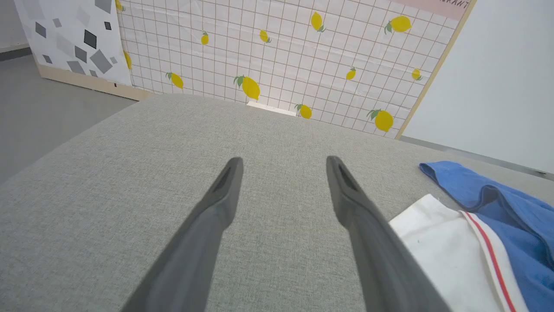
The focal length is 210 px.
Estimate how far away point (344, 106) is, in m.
0.866
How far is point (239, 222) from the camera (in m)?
0.193
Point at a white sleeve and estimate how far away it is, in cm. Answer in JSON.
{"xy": [441, 247], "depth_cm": 19.7}
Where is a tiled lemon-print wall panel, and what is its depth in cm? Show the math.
Position in the image: (302, 56)
Edges: (131, 69), (437, 69)
Span in pixels = 437 - 131 = 306 px
True span ≈ 123.6 cm
Depth = focal length × true span / span in pixels = 210 × 123.6 / 306 = 84.8 cm
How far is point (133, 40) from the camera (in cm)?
83.9
